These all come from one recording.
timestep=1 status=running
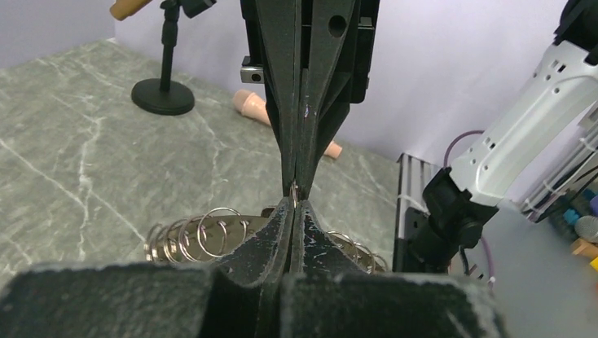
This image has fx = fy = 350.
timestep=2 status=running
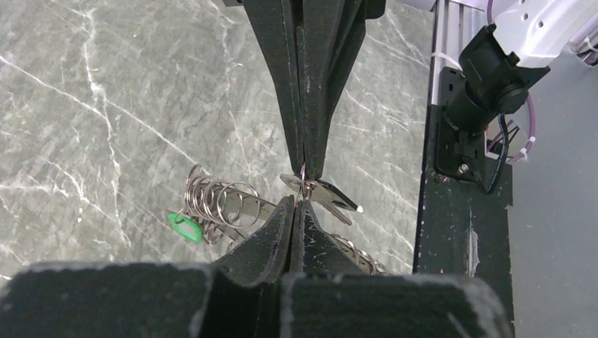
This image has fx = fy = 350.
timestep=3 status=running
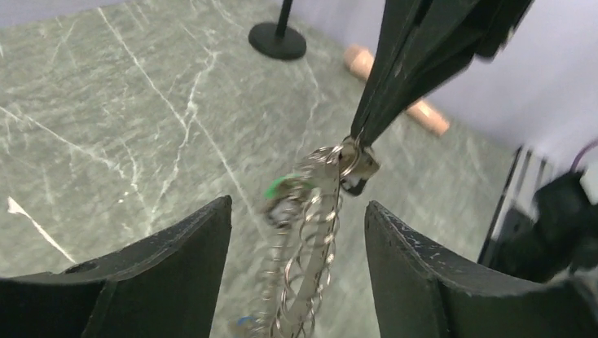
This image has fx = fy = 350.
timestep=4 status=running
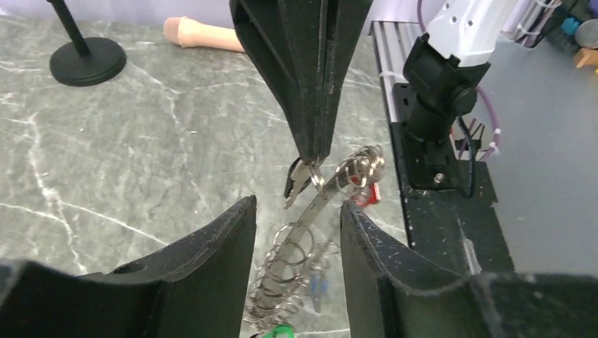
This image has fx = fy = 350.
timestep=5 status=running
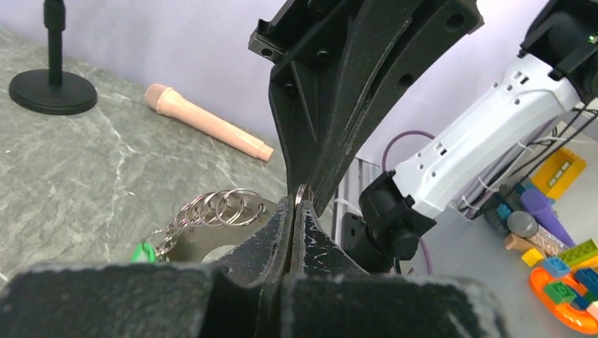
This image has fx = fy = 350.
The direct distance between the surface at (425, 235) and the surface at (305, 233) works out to 578 millimetres.
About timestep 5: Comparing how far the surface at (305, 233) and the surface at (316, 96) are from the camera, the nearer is the surface at (305, 233).
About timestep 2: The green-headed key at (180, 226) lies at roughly 378 millimetres from the camera.
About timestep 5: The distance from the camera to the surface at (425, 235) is 624 millimetres.
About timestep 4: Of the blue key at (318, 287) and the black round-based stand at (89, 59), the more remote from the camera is the black round-based stand.
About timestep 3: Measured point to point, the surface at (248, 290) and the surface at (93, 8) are 538 millimetres apart.
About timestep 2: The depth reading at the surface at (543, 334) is 378 millimetres.
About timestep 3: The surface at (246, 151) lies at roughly 471 millimetres from the camera.
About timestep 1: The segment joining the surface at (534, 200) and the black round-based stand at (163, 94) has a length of 779 millimetres.
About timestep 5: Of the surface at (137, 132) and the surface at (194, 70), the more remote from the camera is the surface at (194, 70).
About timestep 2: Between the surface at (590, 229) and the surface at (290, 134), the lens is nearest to the surface at (290, 134).
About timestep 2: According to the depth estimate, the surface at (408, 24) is 604 millimetres from the camera.
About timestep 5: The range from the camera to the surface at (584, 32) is 303 millimetres.
